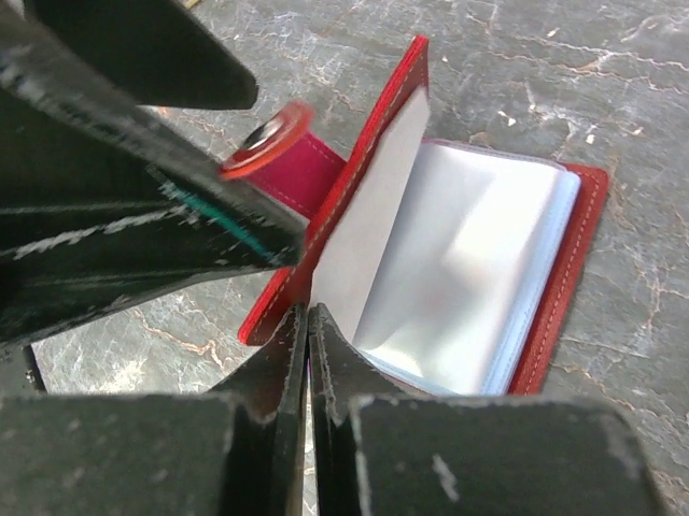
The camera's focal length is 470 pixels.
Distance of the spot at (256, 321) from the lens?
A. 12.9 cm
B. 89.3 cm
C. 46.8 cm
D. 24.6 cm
A. 12.9 cm

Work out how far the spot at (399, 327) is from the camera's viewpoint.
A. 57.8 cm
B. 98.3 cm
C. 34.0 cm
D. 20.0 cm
D. 20.0 cm

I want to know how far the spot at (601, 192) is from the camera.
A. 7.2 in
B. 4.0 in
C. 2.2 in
A. 7.2 in

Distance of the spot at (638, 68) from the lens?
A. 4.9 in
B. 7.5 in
B. 7.5 in

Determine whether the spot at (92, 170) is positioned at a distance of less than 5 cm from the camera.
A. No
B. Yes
A. No

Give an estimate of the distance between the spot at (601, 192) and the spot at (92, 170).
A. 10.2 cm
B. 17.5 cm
B. 17.5 cm

